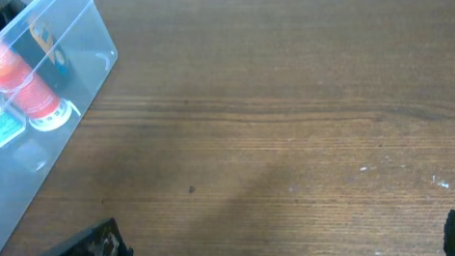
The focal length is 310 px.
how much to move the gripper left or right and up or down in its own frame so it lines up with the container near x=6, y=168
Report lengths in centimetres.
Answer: Left 18.0 cm, down 4.6 cm
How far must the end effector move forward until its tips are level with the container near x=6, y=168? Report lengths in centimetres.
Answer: 10.5 cm
